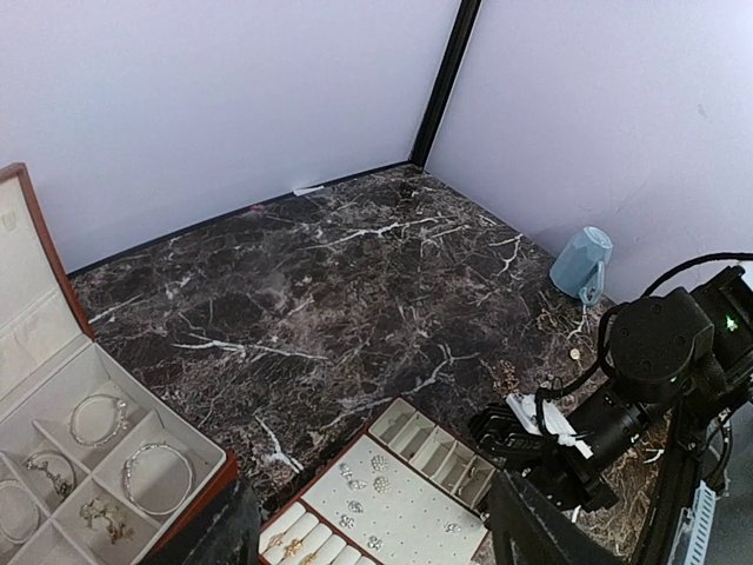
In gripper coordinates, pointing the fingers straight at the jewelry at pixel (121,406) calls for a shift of 0.234 m to the left and 0.148 m down.
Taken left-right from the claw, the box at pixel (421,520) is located 0.044 m to the right.
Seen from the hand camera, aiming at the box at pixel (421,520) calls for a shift down.
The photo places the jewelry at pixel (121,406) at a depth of 0.321 m.
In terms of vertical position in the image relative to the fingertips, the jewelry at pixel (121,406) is further up.
